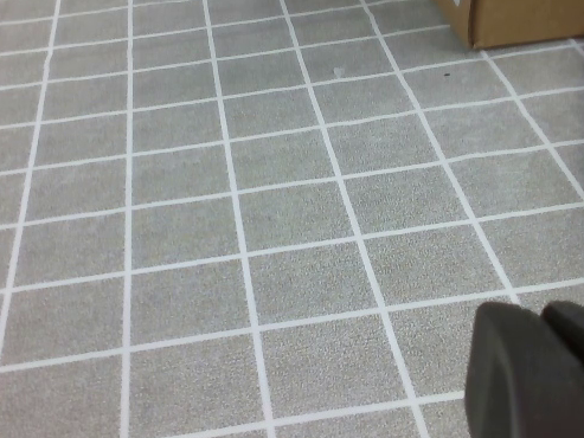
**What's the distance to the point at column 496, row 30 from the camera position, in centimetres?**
38.6 centimetres

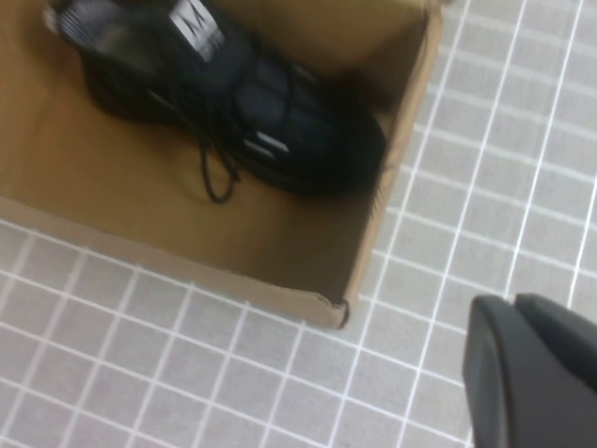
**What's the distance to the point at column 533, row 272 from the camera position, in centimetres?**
45.9 centimetres

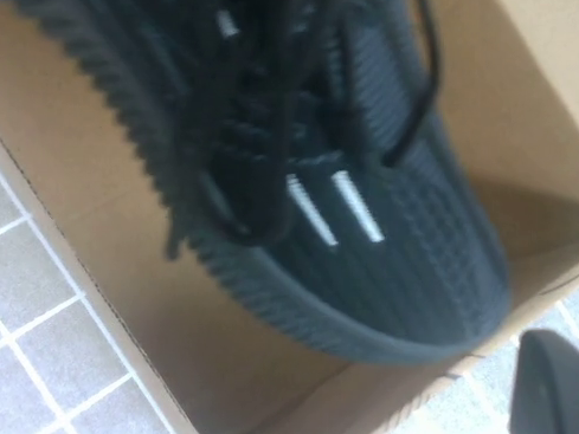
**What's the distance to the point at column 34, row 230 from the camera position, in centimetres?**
36.6 centimetres

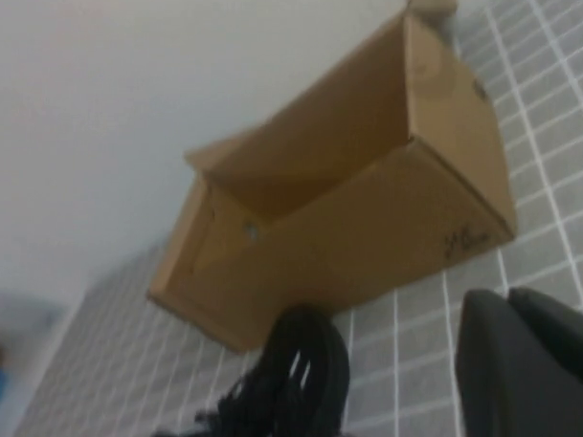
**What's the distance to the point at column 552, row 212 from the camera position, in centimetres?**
42.2 centimetres

